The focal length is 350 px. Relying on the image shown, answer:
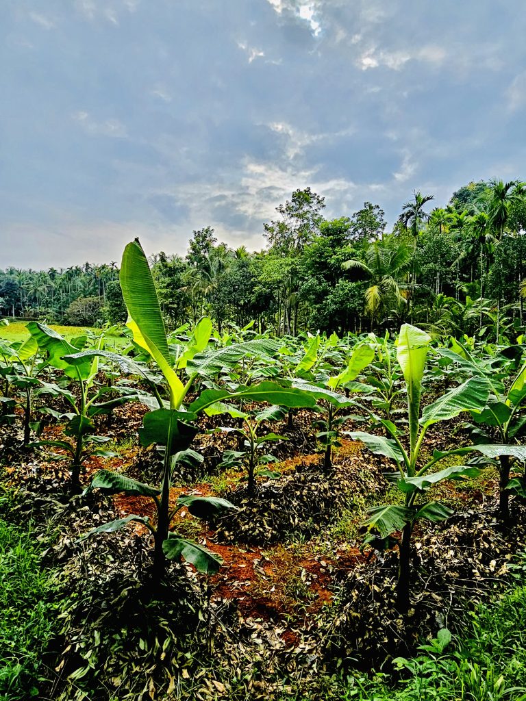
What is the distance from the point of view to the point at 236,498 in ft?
11.0

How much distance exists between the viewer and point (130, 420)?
211 inches

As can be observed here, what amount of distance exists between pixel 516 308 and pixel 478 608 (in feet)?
92.0

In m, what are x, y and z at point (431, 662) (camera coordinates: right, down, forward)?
(0.77, 1.43, 1.60)

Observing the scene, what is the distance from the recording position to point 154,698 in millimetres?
1607

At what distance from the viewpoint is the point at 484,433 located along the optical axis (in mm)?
2939

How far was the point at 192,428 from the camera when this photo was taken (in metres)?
1.82

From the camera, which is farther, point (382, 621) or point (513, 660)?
point (382, 621)

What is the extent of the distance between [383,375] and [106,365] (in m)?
4.40

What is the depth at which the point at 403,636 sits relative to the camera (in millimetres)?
1951

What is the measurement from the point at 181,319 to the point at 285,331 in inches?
413

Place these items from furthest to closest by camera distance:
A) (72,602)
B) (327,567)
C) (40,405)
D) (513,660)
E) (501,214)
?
(501,214) > (40,405) > (327,567) > (72,602) > (513,660)

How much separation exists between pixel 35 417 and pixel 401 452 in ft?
16.9

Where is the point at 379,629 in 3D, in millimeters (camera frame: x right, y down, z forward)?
(664, 1597, 1999)

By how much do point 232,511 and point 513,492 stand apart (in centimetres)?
242

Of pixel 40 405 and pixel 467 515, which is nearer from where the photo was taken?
pixel 467 515

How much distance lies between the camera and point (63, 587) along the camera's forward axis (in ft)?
6.98

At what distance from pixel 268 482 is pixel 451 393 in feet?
7.04

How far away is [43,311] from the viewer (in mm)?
62094

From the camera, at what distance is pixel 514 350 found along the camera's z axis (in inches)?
120

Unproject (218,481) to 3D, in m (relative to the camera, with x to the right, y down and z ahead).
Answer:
(-0.50, 1.49, 3.98)

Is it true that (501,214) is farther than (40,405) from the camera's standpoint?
Yes

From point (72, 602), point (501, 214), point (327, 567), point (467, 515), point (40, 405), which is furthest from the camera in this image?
point (501, 214)
